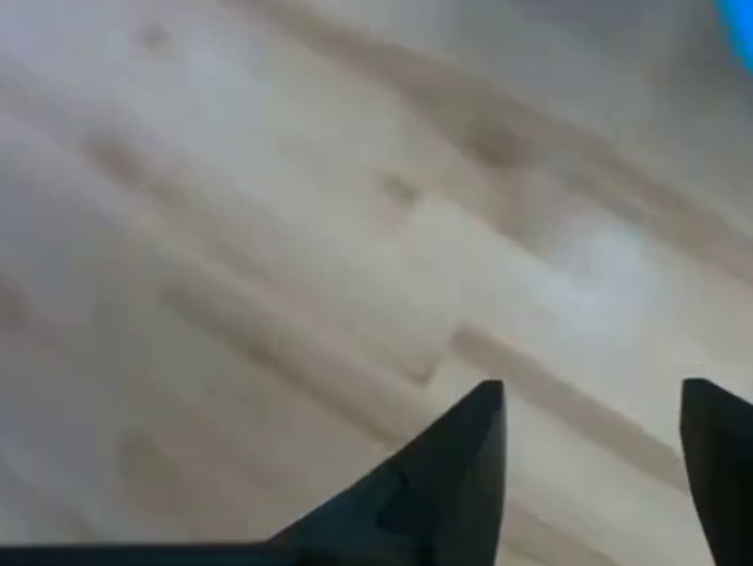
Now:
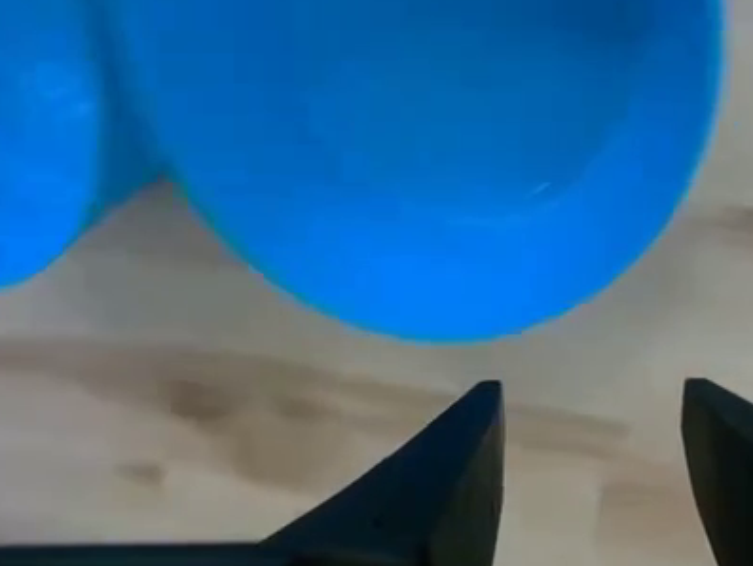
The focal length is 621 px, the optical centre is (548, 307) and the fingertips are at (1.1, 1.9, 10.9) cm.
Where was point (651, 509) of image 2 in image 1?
out of view
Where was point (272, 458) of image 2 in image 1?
[531, 220]
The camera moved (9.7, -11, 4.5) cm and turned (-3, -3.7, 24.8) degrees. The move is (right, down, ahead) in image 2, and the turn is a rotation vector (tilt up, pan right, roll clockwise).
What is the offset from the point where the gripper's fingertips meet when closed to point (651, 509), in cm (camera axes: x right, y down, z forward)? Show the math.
Match in image 1: out of view, so can't triangulate
Depth by eye ≈ 21.0 cm
Right of the camera = (x − centre x) × depth / focal length = (651 − 548) × 21.0 / 621 = 3.5 cm
Down from the camera = (y − centre y) × depth / focal length = (509 − 307) × 21.0 / 621 = 6.8 cm
Offset = (right, down, depth) − fingertips = (3.5, 6.8, 21.0) − (1.1, 1.9, 10.9) = (2.4, 4.9, 10.1) cm
If I closed now, would that point be between the fingertips? no
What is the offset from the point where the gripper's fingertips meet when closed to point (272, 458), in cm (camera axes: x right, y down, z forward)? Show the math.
Match in image 1: (531, 220)
Lens distortion: small
With the camera's turn undone = (531, 220) rotated by (3, 3.7, -24.8) degrees = (528, 194)
Disparity in y = 194 − 458 = -264 px
Pixels from centre = 194 − 307 = -113 px
Depth = (focal length × move down − pixels from centre × move ahead) / disparity = (621 × (-11) − (-113) × 4.5) / (-264) = (-6831 − (-508.5)) / (-264) = -6322.5 / (-264) = 23.9 cm
Right of the camera = (x − centre x) × depth / focal length = (272 − 548) × 23.9 / 621 = -10.6 cm
Down from the camera = (y − centre y) × depth / focal length = (458 − 307) × 23.9 / 621 = 5.8 cm
Offset = (right, down, depth) − fingertips = (-10.6, 5.8, 23.9) − (1.1, 1.9, 10.9) = (-11.7, 3.9, 13.0) cm
If I closed now, would that point be between the fingertips? no
